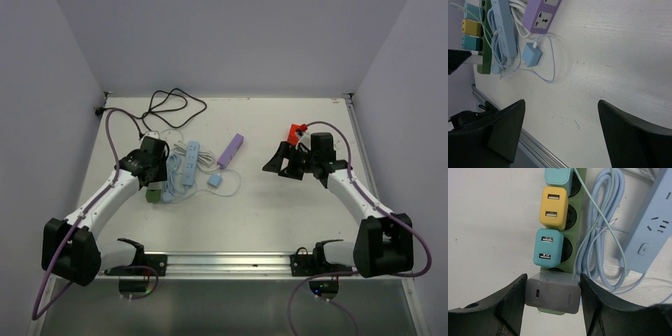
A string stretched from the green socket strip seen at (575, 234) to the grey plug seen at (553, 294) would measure 9.2 centimetres.
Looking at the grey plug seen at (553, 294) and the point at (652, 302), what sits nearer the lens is the grey plug seen at (553, 294).
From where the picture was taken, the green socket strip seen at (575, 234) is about 18.5 centimetres away.
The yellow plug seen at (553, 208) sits 14.0 centimetres from the camera.
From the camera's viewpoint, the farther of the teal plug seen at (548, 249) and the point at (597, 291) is the teal plug seen at (548, 249).
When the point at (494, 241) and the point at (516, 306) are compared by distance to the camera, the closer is the point at (516, 306).
